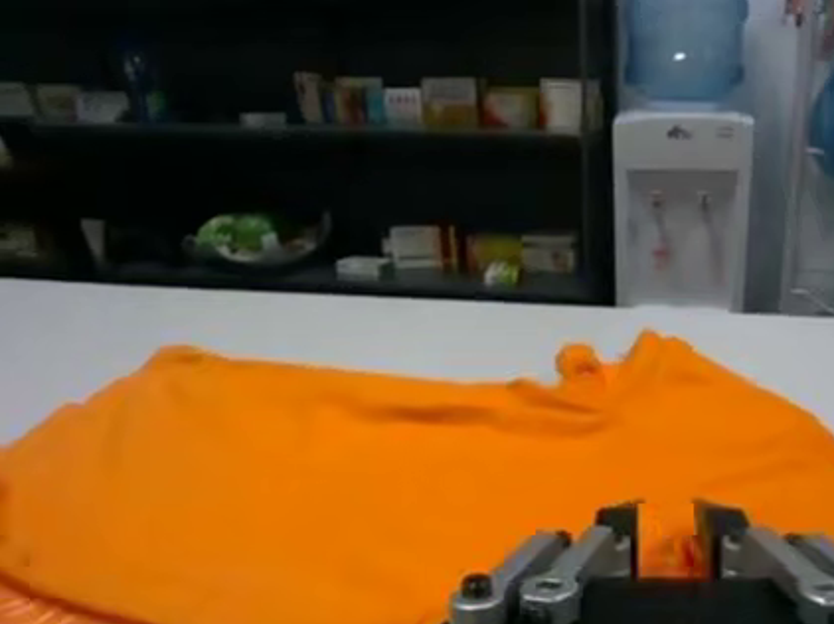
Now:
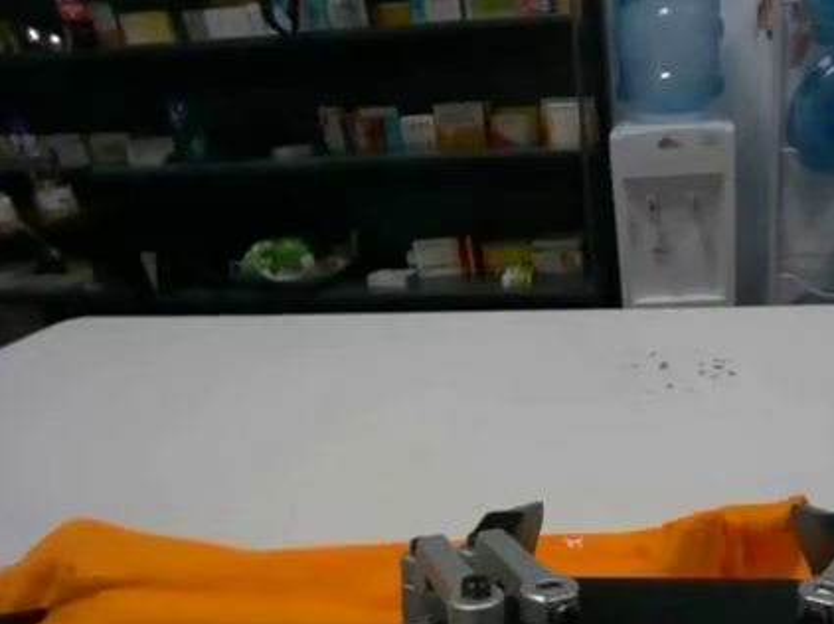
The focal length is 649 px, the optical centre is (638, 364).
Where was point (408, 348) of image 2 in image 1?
[325, 342]
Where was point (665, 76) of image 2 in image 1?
[679, 57]
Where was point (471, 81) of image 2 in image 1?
[465, 55]
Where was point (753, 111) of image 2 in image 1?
[774, 107]
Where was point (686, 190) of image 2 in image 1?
[695, 188]
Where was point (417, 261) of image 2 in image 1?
[394, 250]
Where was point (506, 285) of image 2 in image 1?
[489, 282]
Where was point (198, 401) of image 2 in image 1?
[8, 397]
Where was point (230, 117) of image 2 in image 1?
[196, 76]
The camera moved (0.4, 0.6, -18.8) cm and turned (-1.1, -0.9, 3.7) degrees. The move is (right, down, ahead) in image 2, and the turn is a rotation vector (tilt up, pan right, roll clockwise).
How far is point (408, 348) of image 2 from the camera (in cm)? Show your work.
Same point in image 1: (325, 342)
Lens distortion: small
Without the rotation = (325, 342) rotated by (1.1, 0.9, -3.7) degrees = (336, 350)
Parallax in x = 336 - 408 = -72 px
Pixels from centre = 336 - 638 = -302 px
Depth = (focal length · move right - pixels from centre · move ahead) / parallax = (649 · 0.4 - (-302) · (-18.8)) / (-72) = (259.6 - 5677.6) / (-72) = -5418 / (-72) = 75.2 cm
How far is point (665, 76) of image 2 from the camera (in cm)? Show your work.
Same point in image 1: (679, 57)
Lens distortion: small
Without the rotation = (679, 57) rotated by (1.1, 0.9, -3.7) degrees = (669, 39)
Parallax in y = 39 - 76 = -37 px
Pixels from centre = 39 - 364 = -325 px
Depth = (focal length · move down - pixels from centre · move ahead) / parallax = (649 · 0.6 - (-325) · (-18.8)) / (-37) = (389.4 - 6110) / (-37) = -5720.6 / (-37) = 154.6 cm
